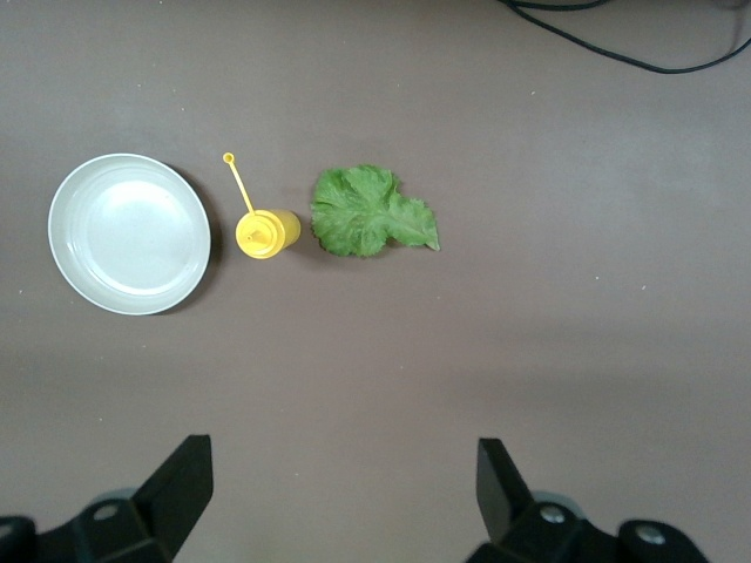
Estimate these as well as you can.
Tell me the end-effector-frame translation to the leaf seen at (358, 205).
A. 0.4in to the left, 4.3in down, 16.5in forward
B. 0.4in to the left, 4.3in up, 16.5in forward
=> B. 0.4in to the left, 4.3in up, 16.5in forward
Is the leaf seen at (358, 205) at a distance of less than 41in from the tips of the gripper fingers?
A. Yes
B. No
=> A. Yes
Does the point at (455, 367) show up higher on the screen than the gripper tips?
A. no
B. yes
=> B. yes
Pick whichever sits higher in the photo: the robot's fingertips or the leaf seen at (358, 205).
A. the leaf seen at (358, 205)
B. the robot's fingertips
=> A. the leaf seen at (358, 205)
